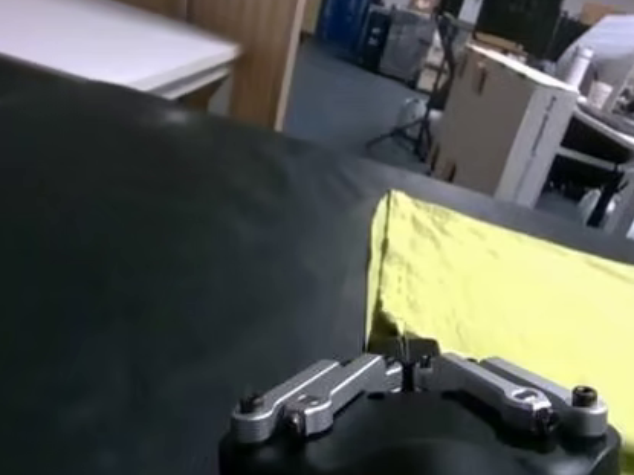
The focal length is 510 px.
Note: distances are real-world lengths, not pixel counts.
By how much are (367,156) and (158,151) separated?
2.79 meters

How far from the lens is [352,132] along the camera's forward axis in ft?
11.51

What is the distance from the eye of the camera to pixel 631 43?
209.4 centimetres

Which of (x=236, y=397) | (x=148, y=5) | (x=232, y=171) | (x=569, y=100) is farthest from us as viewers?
(x=148, y=5)

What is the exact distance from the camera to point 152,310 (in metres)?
0.27

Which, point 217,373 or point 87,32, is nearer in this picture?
point 217,373

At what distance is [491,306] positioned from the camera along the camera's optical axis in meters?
0.34

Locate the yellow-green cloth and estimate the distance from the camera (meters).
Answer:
(627, 341), 0.341 meters

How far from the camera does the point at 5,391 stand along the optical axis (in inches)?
8.25

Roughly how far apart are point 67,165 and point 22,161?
2.8 cm

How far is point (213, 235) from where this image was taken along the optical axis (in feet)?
1.15

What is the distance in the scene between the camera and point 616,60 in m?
2.10

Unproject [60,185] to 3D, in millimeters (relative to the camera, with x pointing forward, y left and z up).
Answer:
(361, 171, 35)

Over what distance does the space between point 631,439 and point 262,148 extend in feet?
1.32

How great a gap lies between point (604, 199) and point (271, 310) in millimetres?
2315

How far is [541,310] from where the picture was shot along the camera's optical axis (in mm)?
354

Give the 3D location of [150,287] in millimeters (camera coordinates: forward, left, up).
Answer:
(287, 89, -27)

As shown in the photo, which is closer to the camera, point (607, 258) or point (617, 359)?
point (617, 359)
